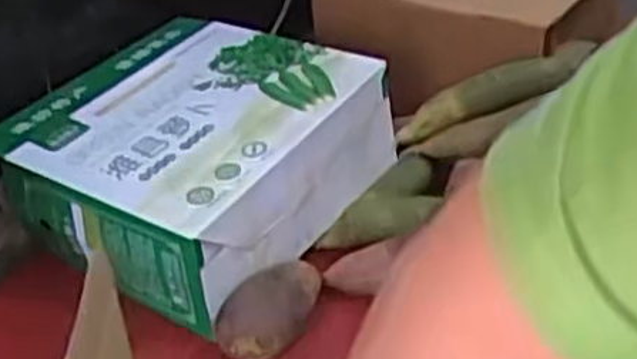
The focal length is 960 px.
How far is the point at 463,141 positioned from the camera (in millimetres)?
1188

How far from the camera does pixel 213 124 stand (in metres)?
1.057

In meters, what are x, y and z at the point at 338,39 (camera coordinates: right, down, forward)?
(0.027, -0.188, 1.290)

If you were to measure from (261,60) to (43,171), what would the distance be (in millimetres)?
304

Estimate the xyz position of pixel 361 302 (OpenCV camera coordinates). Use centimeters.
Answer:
(4.4, 12.8, 100.0)

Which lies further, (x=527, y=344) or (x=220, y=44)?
(x=220, y=44)

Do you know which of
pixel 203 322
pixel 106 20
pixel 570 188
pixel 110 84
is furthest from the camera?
pixel 106 20

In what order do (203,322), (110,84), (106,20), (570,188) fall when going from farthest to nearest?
(106,20) > (110,84) > (203,322) > (570,188)

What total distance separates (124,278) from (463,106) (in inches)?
18.07

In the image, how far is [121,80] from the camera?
116.6cm

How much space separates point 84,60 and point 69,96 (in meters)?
0.220

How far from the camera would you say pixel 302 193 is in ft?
3.451

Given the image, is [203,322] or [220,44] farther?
[220,44]

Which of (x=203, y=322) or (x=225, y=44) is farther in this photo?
(x=225, y=44)

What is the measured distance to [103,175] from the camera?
39.35 inches

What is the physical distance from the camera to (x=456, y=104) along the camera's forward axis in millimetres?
1194

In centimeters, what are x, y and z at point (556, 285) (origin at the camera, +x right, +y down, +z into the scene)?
(5.2, 2.3, 21.0)

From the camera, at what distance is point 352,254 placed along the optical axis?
106.1 centimetres

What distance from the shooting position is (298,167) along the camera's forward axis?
3.377ft

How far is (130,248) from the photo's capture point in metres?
0.999

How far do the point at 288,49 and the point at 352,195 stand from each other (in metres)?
0.202

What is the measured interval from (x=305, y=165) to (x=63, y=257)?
288mm

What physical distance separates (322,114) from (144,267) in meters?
0.250
